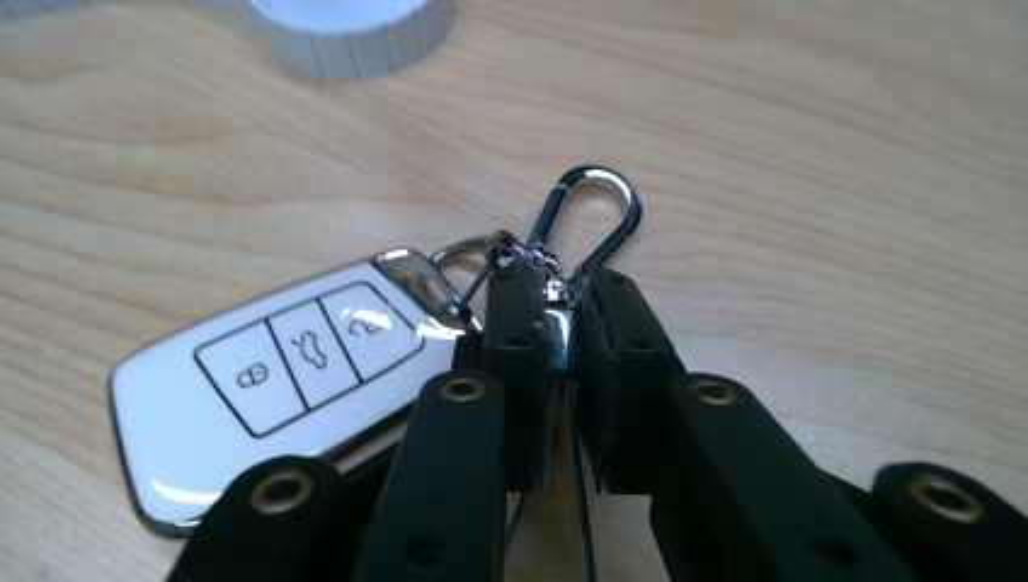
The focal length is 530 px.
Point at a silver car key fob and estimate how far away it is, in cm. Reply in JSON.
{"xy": [287, 377], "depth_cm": 9.5}
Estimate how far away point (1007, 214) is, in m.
0.135
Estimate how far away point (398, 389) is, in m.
0.088
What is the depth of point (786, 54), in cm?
15.8
